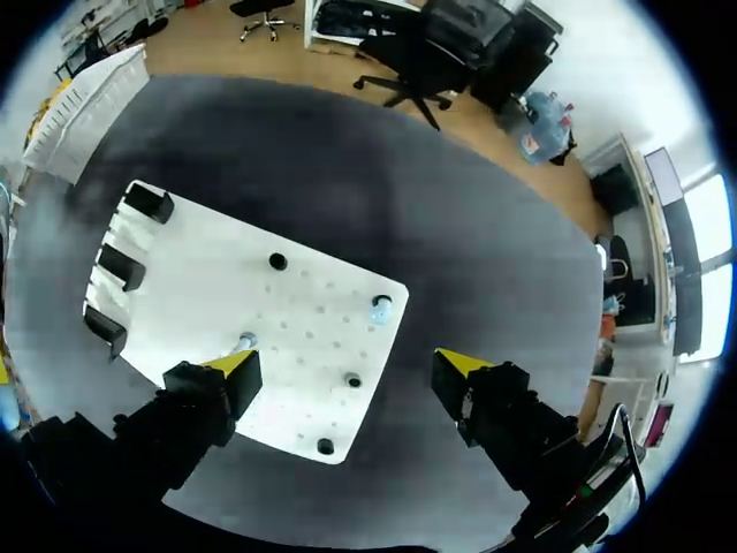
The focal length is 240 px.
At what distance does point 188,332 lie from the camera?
6.01 inches

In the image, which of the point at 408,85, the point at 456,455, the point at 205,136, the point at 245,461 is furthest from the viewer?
the point at 408,85

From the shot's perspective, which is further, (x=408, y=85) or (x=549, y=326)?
(x=408, y=85)

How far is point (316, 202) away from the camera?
19.5 centimetres

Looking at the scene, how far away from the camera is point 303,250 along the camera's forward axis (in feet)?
0.590

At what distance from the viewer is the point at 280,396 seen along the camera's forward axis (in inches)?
6.12

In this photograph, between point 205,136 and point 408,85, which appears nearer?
point 205,136

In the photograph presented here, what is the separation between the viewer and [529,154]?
1239 mm

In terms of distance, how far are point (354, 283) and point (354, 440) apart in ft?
0.422

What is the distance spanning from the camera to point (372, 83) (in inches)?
45.56

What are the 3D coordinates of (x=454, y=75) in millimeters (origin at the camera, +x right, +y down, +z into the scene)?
(472, -916, 813)

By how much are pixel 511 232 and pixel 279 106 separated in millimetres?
287

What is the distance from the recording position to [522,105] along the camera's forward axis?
3.571 feet

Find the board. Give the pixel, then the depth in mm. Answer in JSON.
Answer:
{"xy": [207, 277], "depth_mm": 164}

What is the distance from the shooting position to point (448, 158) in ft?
0.752

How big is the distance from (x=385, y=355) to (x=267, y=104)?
0.905 ft

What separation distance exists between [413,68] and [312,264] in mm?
1094

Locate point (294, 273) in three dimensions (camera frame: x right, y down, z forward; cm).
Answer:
(-4.4, 0.4, 17.6)
